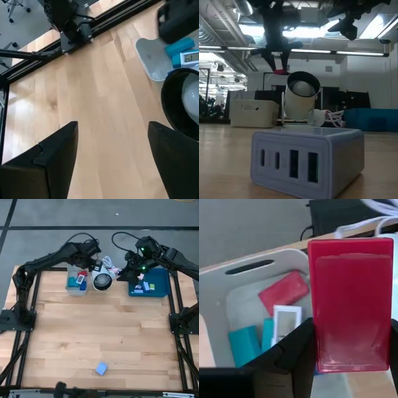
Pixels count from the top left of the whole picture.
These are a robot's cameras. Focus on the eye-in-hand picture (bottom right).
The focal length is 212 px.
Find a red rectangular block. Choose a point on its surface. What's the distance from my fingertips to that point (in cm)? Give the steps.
Where the fingertips would meet: pixel (349, 327), depth ≈ 11.0 cm
Red rectangular block: pixel (352, 282), depth ≈ 8.6 cm
Ahead = object depth - fingertip depth = 8.6 - 11.0 = -2.4 cm
Right of the fingertips ≈ -0.1 cm
Down from the fingertips ≈ -2.2 cm
Total distance = √(ahead² + right² + down²) = √((-2.4)² + (-0.1)² + (-2.2)²) = 3.3 cm
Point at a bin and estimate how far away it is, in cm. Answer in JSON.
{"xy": [217, 301], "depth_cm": 26.8}
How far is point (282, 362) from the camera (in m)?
0.062
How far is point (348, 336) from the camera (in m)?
0.091
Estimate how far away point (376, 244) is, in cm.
8.2
